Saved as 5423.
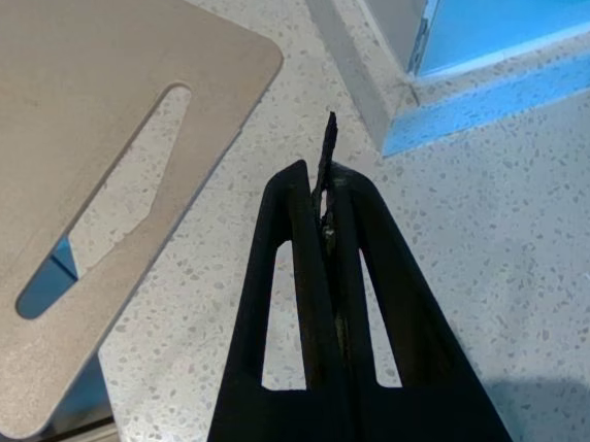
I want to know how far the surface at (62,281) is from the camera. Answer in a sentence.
In this image, the depth of the surface at (62,281) is roughly 0.346m.

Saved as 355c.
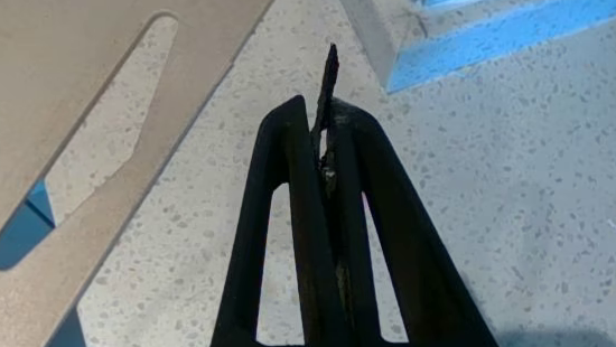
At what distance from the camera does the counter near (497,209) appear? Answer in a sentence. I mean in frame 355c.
The estimated depth of the counter near (497,209) from the camera is 0.351m.

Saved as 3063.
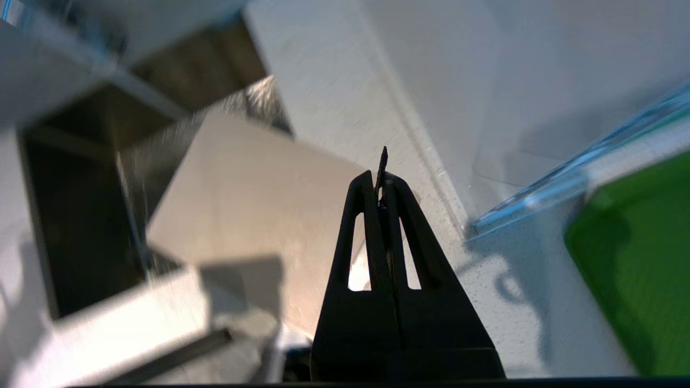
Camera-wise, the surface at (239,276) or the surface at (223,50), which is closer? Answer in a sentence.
Between the surface at (223,50) and the surface at (239,276), the nearer to the camera turns out to be the surface at (239,276).

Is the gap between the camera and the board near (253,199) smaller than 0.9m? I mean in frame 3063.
Yes

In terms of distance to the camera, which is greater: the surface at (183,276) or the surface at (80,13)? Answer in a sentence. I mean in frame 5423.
Of the surface at (183,276) and the surface at (80,13), the one sitting further away is the surface at (80,13).

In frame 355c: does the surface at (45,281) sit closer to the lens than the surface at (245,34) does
Yes

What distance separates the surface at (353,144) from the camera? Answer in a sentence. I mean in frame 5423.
The surface at (353,144) is at a depth of 0.373m.

